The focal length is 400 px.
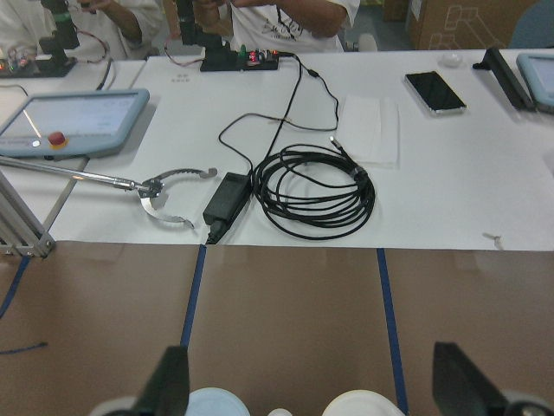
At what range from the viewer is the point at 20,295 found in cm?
51.5

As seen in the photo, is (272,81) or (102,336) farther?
(272,81)

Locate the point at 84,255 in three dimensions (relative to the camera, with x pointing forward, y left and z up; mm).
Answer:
(552, 267, -65)

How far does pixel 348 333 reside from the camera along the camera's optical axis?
45.8 centimetres

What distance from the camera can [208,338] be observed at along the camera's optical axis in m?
0.464

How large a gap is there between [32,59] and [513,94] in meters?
1.189

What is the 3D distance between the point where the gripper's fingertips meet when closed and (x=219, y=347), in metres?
0.322

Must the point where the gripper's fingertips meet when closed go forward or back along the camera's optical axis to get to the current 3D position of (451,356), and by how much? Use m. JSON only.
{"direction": "back", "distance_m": 0.028}

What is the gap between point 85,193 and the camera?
745 mm

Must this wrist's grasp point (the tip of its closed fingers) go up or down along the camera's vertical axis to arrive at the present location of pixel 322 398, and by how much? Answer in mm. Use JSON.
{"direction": "down", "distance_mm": 138}

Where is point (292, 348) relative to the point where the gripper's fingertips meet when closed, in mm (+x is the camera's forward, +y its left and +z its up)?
(290, -3, -100)

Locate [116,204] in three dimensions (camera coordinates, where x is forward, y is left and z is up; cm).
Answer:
(72.0, 29.1, 0.5)

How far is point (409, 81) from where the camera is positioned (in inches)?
36.19

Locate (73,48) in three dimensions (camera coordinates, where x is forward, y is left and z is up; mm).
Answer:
(1035, 531, 412)

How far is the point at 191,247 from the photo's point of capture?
0.552 metres

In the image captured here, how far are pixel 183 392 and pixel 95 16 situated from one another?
1386 mm

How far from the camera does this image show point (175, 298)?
19.72 inches

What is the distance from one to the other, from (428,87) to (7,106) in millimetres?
990

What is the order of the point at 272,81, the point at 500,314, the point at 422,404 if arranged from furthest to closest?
1. the point at 272,81
2. the point at 500,314
3. the point at 422,404

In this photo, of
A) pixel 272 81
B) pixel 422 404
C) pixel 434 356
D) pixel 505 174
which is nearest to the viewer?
pixel 434 356

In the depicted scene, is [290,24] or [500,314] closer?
[500,314]

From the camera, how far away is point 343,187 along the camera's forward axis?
709 mm

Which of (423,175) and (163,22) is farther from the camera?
(163,22)

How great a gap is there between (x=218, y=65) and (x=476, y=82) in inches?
24.33

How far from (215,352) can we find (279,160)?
0.407 meters

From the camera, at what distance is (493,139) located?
782mm

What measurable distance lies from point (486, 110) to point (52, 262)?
847 mm
